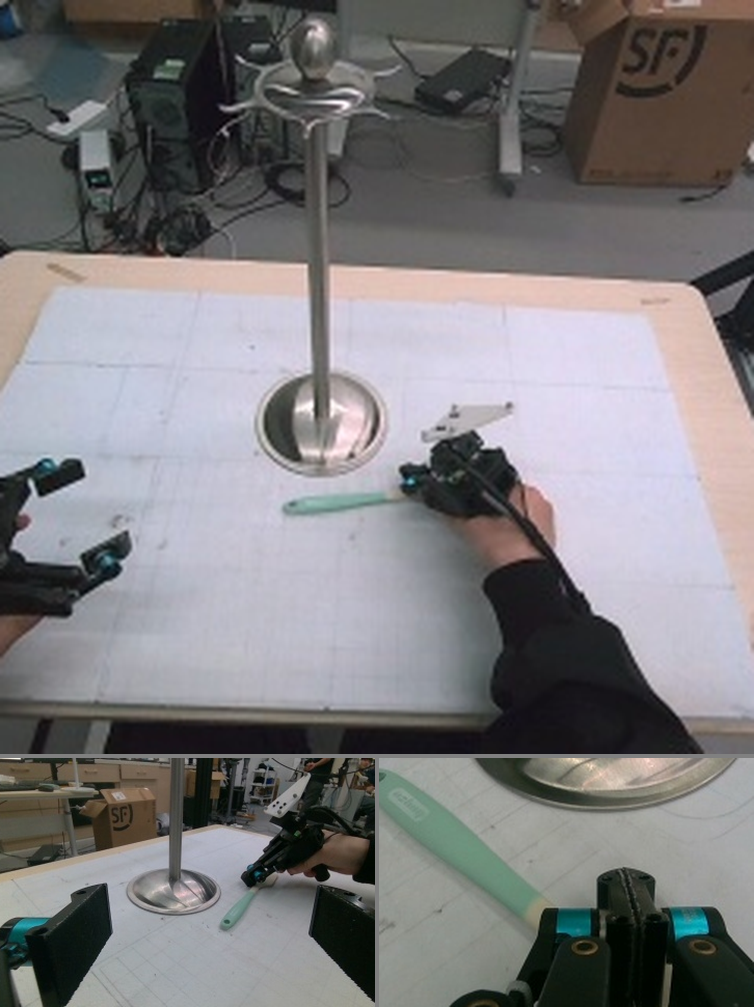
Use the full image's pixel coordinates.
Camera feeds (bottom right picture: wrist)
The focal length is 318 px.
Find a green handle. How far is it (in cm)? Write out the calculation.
Pixel: (449, 843)
Opposite edges: (444, 860), (468, 827)
Size in the image = √((468 − 444)² + (860 − 827)²) = 41 px
Actual size ≈ 1.6 cm
Distance from the camera = focal length × actual size / size in the image = 318 × 1.6 / 41 = 12.4 cm
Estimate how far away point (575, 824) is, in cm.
13.0
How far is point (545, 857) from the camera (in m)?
0.123
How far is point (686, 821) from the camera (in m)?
0.128
